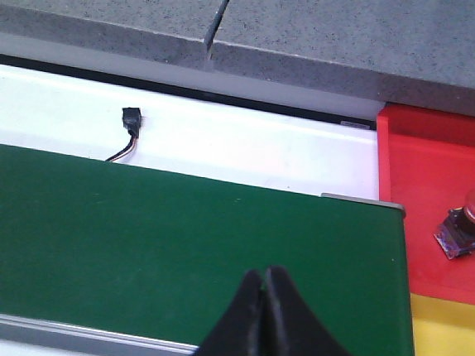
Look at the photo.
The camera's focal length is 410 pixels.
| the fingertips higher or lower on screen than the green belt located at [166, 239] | lower |
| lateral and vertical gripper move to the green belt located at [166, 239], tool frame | left 8 centimeters, down 9 centimeters |
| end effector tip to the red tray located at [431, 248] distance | 36 centimeters |
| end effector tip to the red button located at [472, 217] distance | 32 centimeters |
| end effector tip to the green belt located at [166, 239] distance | 23 centimeters |
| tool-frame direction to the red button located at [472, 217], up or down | down |
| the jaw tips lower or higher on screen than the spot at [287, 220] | lower |
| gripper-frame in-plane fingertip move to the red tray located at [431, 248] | right 17 centimeters, down 14 centimeters |
